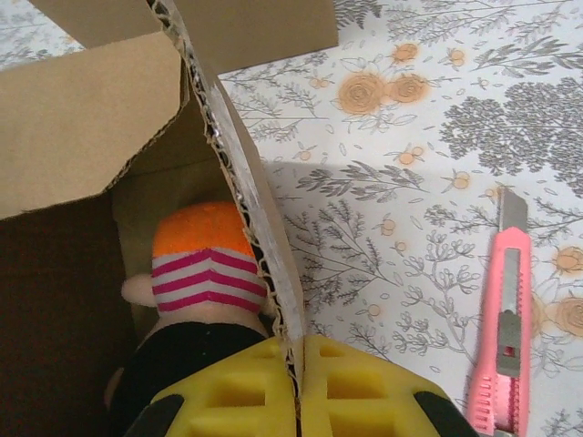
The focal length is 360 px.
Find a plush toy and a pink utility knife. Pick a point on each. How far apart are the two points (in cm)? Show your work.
Plush toy: at (203, 279), depth ≈ 21.3 cm
Pink utility knife: at (498, 389), depth ≈ 23.8 cm
Offset in the image plane ≈ 20.8 cm
Depth offset = 23.8 - 21.3 = 2.5 cm
Total distance = √(offset in the image plane² + depth offset²) = √(20.8² + 2.5²) = 20.9 cm
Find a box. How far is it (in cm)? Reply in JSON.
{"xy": [112, 125], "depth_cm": 13.5}
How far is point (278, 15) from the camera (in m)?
0.299
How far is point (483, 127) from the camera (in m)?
0.293
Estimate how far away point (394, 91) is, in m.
0.323
